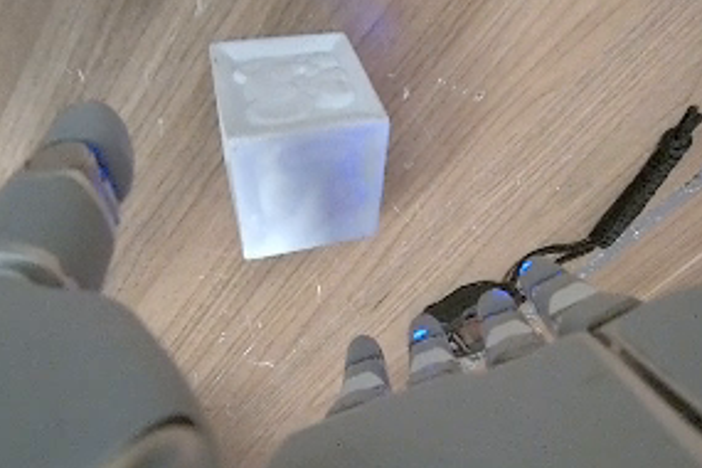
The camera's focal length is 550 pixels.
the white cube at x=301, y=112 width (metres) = 0.050
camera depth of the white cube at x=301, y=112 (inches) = 6.8
